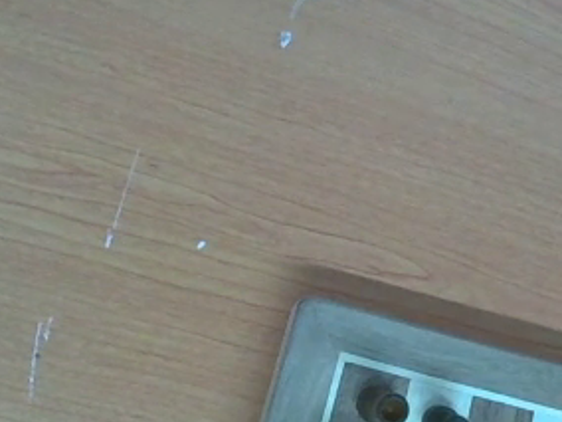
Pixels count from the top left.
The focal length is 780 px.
Input: Given 8.1 inches, is the spot at (90, 310) nearer the camera than that?
Output: no
Input: How far back from the lens is the spot at (64, 207), in inches? Round it. Reply in plain English.
Output: The spot at (64, 207) appears at a camera distance of 14 inches.
Input: Tell me the distance between the spot at (115, 18) and the spot at (90, 310). Use inches. Round it. Reply in plain English.
Output: The estimated distance from the spot at (90, 310) to the spot at (115, 18) is 5 inches.
